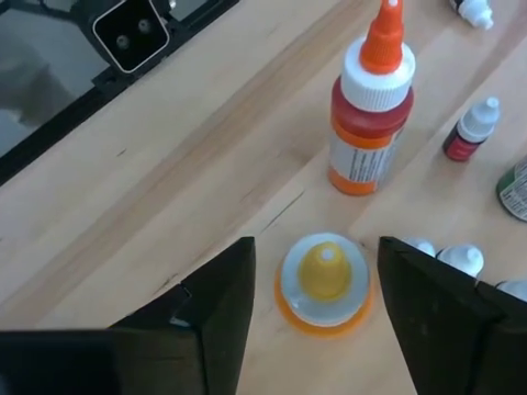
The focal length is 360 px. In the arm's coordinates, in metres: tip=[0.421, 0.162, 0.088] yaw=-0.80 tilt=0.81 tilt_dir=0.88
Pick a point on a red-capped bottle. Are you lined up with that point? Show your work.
Red-capped bottle: pixel (371, 94)
Going straight down, the gripper lands at: (323, 255)
Gap right in the image: about 0.020 m
Gap up in the image: about 0.063 m
Image right, in the arm's axes = (cos(yaw), sin(yaw)) = (cos(-0.80), sin(-0.80)) = (0.697, -0.717)
Image up, in the arm's axes = (-sin(yaw), cos(yaw)) = (0.717, 0.697)
Move = gap right * image right + gap up * image up = 0.020 * (0.697, -0.717) + 0.063 * (0.717, 0.697) = (0.059, 0.030) m
New position = tip + move = (0.421, 0.162) + (0.059, 0.030) = (0.480, 0.192) m
Length of the move = sqrt(0.059^2 + 0.030^2) = 0.066 m
Lined up (within 0.02 m)? 0.066 >= 0.02, so no
